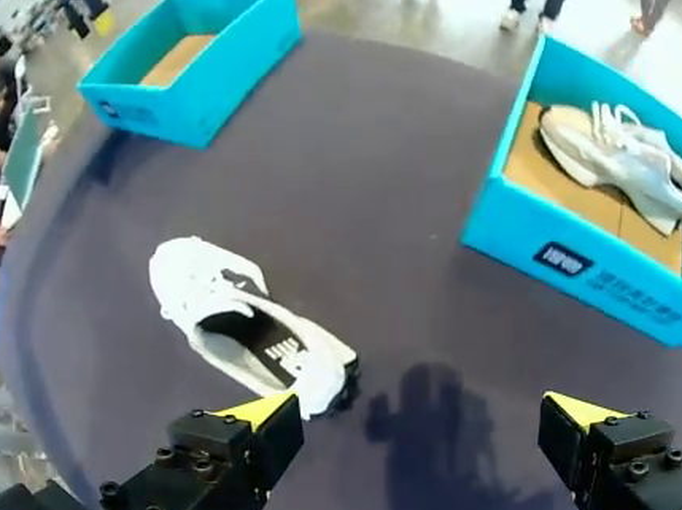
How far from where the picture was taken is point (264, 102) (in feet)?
1.665

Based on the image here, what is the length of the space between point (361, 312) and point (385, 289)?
0.037 m

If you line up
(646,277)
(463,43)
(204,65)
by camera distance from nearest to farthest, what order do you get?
1. (646,277)
2. (204,65)
3. (463,43)

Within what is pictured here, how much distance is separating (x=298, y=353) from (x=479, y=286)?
217 millimetres

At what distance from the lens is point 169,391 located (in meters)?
0.371

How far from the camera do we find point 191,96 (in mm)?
407

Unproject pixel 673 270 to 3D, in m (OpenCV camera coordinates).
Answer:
(0.491, 0.015, 0.317)

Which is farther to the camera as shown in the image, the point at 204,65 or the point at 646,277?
the point at 204,65

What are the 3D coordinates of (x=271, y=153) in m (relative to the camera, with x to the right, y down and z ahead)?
(-0.106, -0.146, 0.467)

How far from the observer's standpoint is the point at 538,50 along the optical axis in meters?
0.315

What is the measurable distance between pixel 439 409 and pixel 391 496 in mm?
117

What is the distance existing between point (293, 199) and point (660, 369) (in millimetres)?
564

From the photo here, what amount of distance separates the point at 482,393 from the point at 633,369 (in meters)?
0.223

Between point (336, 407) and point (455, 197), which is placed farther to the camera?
point (455, 197)

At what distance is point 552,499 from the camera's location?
25.7 centimetres

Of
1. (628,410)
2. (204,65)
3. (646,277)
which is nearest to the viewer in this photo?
(646,277)

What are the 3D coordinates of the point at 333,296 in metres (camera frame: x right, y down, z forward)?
(-0.010, 0.047, 0.383)

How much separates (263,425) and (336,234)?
1.071ft

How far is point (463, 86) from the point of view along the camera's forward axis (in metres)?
0.473

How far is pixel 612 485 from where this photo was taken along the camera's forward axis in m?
0.043

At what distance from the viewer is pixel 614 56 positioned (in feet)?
4.613

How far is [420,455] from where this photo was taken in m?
0.308

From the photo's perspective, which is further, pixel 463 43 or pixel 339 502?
pixel 463 43
